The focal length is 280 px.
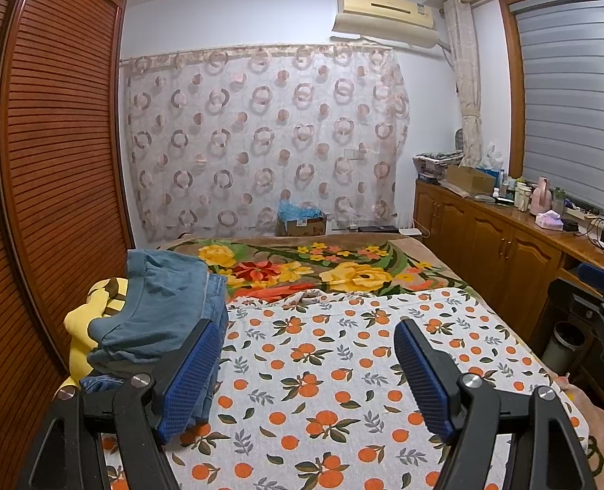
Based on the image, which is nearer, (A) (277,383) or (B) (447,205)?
(A) (277,383)

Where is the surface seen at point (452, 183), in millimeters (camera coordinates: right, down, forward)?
(1087, -455, 1812)

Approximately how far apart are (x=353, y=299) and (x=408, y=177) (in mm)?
1968

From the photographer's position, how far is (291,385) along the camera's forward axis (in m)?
0.35

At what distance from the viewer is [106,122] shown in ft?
3.07

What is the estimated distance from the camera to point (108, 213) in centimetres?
101.7

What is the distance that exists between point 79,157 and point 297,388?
1.06 meters

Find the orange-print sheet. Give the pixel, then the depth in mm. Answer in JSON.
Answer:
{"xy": [322, 403], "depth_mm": 314}

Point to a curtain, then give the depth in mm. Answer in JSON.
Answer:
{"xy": [263, 137], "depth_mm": 2006}

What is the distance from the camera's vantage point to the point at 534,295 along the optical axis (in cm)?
105.9

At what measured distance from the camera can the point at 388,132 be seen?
2.05 m

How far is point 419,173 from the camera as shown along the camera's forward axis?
86.88 inches

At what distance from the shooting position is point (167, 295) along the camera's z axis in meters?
0.35

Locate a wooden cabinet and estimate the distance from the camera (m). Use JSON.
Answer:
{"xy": [496, 247], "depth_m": 1.356}

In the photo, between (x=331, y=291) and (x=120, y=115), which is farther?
(x=120, y=115)

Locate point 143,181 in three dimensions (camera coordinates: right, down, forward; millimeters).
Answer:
(-1295, -525, 2021)

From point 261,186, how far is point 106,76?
1429 millimetres

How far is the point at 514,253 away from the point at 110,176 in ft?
6.68

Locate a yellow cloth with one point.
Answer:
(84, 325)

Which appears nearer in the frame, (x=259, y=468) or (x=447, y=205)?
(x=259, y=468)

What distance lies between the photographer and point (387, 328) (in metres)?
0.45
